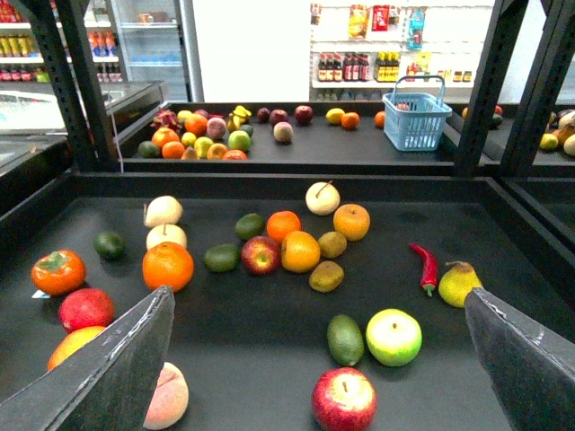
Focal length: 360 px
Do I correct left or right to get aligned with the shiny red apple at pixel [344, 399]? For the shiny red apple at pixel [344, 399], it's right.
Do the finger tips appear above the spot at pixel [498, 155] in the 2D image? No.
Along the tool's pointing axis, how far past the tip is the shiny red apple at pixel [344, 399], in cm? 20.1 cm along the approach axis.
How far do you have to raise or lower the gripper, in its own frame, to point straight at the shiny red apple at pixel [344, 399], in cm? The TCP, moving up or down in the gripper's frame to center on the shiny red apple at pixel [344, 399], needs to go 35.3 cm down.
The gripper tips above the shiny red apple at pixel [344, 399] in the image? Yes.
